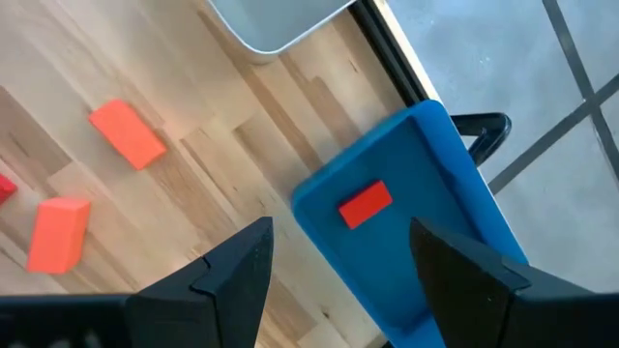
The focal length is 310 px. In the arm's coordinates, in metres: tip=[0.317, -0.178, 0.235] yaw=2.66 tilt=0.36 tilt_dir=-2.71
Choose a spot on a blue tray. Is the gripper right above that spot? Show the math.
Blue tray: pixel (425, 174)
Going straight down, the gripper lands at: (276, 173)
Offset right in the image ≈ 0.189 m
Offset up in the image ≈ -0.003 m
Image right, in the arm's axes = (cos(yaw), sin(yaw)) = (cos(2.66), sin(2.66)) = (-0.886, 0.463)
Image up, in the arm's axes = (-sin(yaw), cos(yaw)) = (-0.463, -0.886)
Move = offset right × image right + offset up × image up = 0.189 × (-0.886, 0.463) + (-0.003) × (-0.463, -0.886) = (-0.166, 0.090) m
New position = tip + move = (0.317, -0.178) + (-0.166, 0.090) = (0.151, -0.088) m
Distance to move = √((-0.166)² + 0.090²) = 0.189 m
Lined up (within 0.02 m)? 0.189 ≥ 0.02, so no
